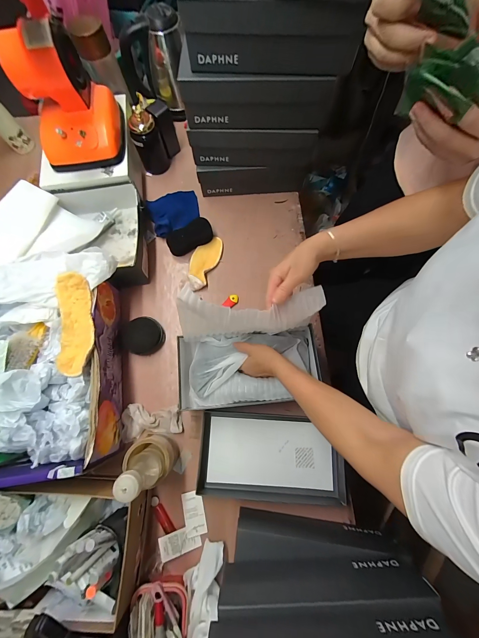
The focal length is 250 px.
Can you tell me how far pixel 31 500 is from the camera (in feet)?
1.512

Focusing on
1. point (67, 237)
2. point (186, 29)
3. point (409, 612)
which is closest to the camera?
point (409, 612)

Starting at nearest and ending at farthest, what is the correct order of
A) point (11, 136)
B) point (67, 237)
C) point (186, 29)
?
point (186, 29) → point (67, 237) → point (11, 136)

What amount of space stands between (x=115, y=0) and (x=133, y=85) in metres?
0.247

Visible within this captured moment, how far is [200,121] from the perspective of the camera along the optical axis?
54.4 centimetres

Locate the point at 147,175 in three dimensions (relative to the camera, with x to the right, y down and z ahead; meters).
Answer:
(-0.282, -0.439, 0.763)

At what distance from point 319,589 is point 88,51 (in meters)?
1.177

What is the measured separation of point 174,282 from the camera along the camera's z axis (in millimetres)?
679

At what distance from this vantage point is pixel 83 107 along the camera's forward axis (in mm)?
576

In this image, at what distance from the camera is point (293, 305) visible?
1.398ft

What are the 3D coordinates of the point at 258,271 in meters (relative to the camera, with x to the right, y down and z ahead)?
(0.050, -0.125, 0.659)

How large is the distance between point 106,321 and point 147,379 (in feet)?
0.549

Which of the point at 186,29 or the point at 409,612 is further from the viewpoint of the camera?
the point at 186,29

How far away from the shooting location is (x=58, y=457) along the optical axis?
0.444 metres

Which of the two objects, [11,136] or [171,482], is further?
[11,136]

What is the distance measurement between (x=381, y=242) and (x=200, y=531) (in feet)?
2.122

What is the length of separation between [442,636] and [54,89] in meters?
1.097

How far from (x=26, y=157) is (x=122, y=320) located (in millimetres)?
655

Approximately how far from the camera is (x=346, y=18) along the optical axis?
38.6cm

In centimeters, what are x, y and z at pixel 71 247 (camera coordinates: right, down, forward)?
(-42.4, -18.1, 63.0)

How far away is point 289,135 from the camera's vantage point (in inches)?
22.26

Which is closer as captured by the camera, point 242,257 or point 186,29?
point 186,29

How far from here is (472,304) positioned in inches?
8.88
